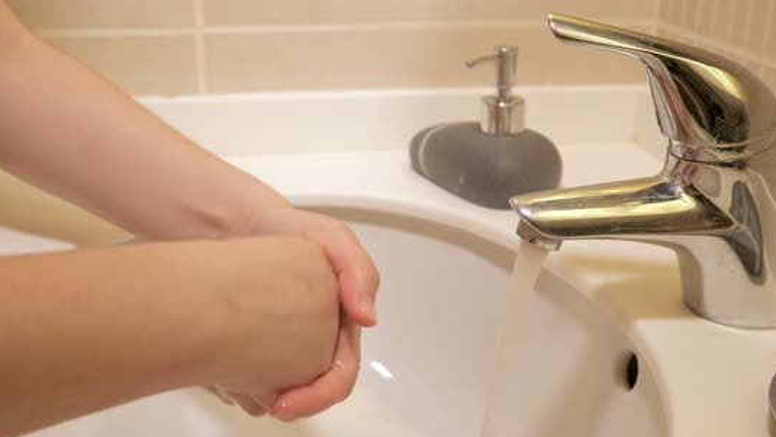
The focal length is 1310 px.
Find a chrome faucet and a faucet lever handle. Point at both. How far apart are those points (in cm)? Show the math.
Chrome faucet: at (691, 183), depth: about 59.1 cm
Faucet lever handle: at (691, 92), depth: about 57.1 cm
Difference across the image: about 3.9 cm
Depth difference = 59.1 - 57.1 = 2.0 cm
Total distance = sqrt(difference across the image^2 + depth difference^2) = sqrt(3.9^2 + 2.0^2) = 4.4 cm
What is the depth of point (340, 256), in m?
0.613
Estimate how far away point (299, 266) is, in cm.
57.7
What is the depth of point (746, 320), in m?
0.605
